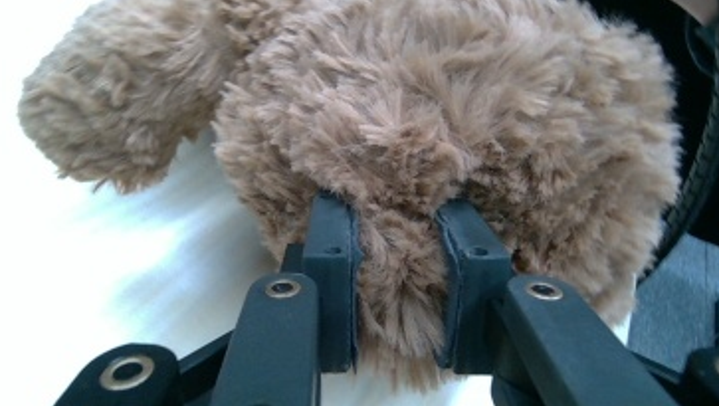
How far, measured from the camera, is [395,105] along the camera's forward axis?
96mm

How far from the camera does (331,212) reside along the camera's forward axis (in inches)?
3.63

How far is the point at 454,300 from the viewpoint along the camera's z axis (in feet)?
0.265

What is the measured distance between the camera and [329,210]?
3.65 inches

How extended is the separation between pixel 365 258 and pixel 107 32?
0.444ft

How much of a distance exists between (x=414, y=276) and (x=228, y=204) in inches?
6.94

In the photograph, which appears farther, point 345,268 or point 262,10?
point 262,10

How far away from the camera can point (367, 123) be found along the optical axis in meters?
0.095

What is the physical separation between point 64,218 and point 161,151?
83 mm

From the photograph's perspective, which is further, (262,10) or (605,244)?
(262,10)

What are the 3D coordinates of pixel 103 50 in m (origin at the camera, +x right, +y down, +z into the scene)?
(-0.093, -0.056, 0.154)

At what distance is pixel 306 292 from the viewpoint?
2.77 inches

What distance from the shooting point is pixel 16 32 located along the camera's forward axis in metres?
0.306

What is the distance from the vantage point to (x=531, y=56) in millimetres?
94

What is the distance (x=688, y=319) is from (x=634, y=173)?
145.9cm

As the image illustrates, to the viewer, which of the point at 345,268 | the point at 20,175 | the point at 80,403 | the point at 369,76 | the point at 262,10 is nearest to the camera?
the point at 80,403

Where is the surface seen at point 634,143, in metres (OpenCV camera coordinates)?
(0.060, -0.013, 0.095)

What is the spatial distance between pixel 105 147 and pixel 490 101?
0.145 meters

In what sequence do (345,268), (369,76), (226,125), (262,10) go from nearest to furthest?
(345,268) < (369,76) < (226,125) < (262,10)

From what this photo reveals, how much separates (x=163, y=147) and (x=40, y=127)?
4.3 cm

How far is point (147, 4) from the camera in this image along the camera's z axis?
16.2 cm

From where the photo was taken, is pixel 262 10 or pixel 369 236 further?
pixel 262 10

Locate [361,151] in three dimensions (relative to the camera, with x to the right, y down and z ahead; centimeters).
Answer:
(0.0, -1.1, 9.5)
